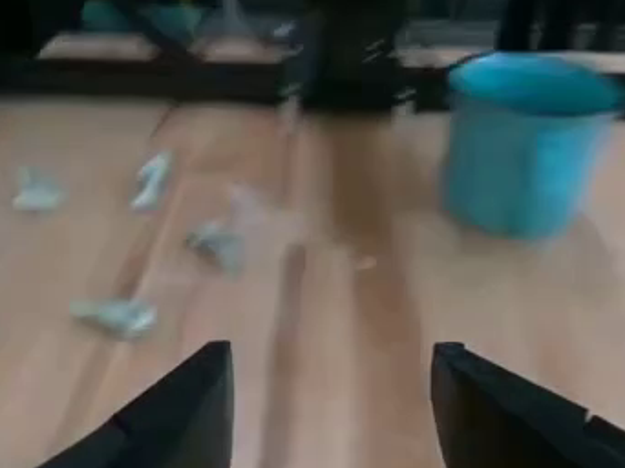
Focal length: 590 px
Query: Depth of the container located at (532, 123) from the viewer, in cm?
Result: Approx. 35.6 centimeters.
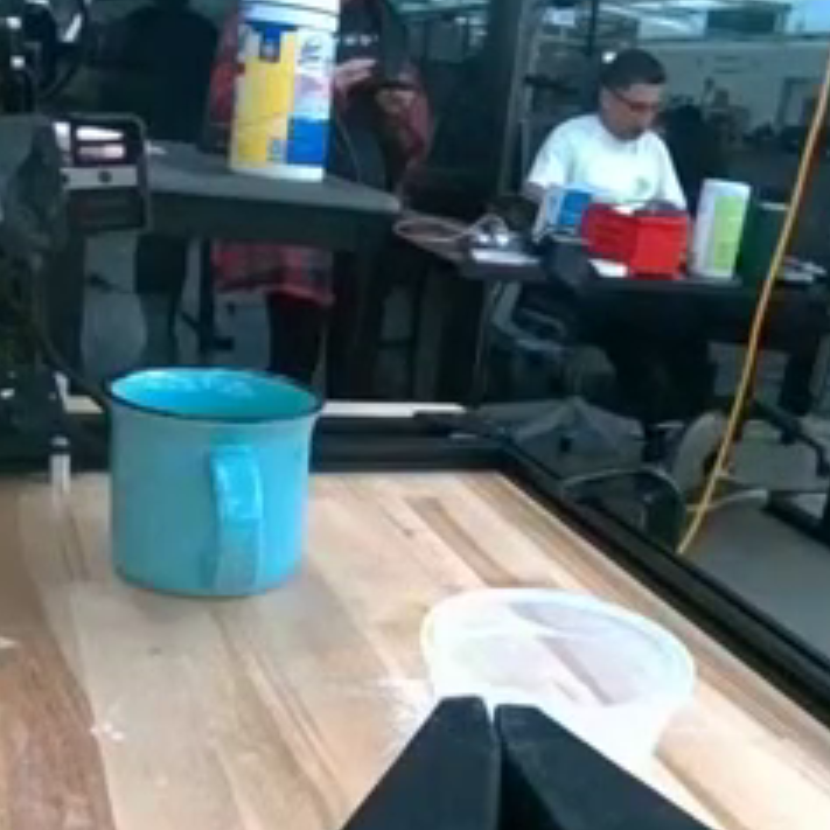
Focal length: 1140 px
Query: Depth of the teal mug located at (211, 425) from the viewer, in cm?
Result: Approx. 53.1 centimeters.
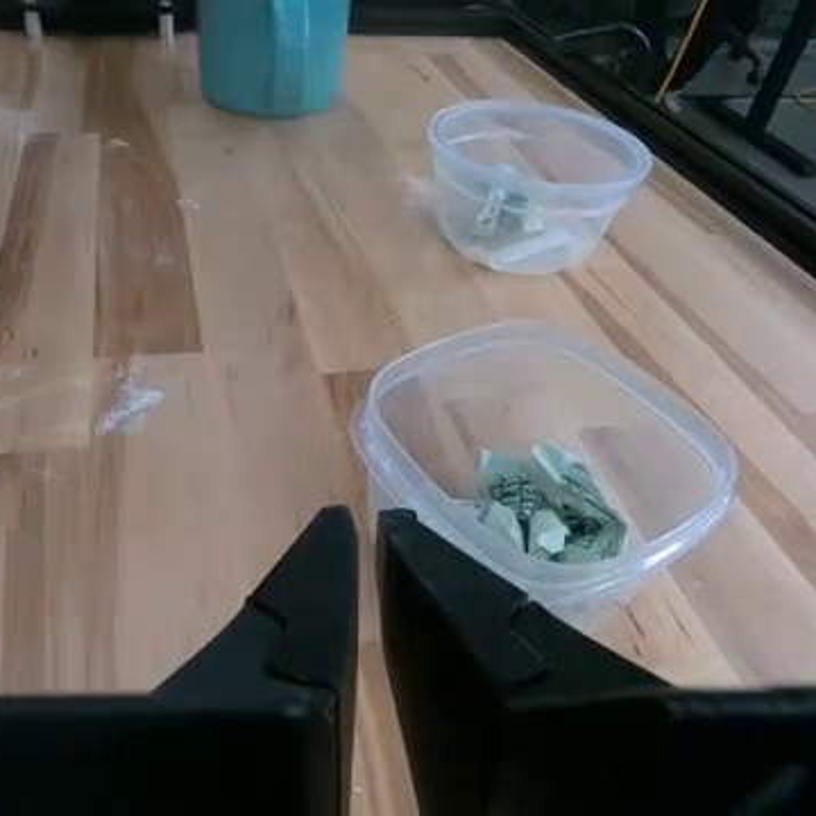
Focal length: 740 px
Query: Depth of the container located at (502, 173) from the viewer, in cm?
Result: Approx. 32.3 centimeters.
